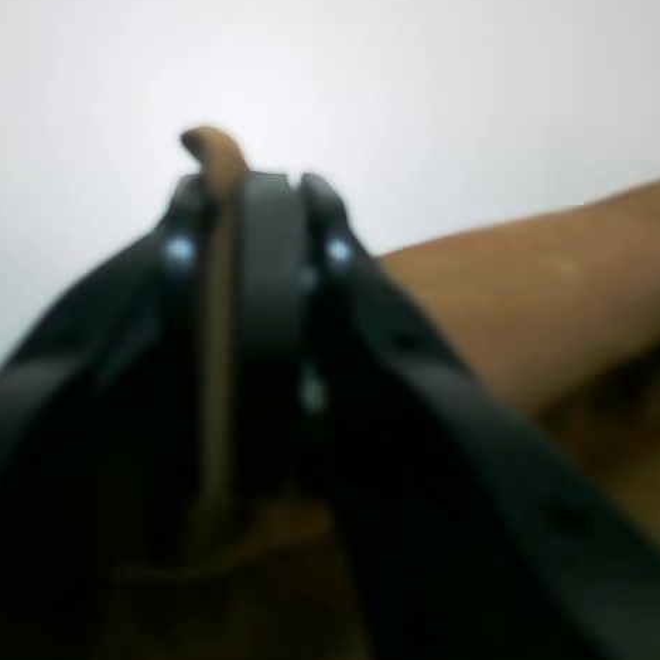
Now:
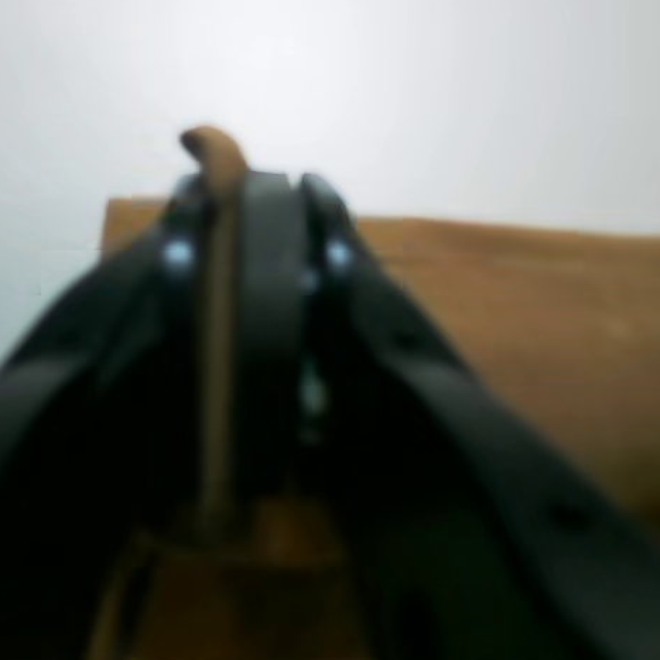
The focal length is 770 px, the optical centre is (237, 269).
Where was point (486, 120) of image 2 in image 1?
hidden
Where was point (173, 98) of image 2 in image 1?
hidden
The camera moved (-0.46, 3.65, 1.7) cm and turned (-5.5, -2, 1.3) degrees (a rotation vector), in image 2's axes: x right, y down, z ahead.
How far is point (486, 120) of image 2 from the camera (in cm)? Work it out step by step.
Same point in image 1: hidden, so can't triangulate
Depth by eye ≈ 18.0 cm
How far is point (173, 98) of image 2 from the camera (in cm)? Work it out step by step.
Same point in image 1: hidden, so can't triangulate
Depth by eye ≈ 18.5 cm
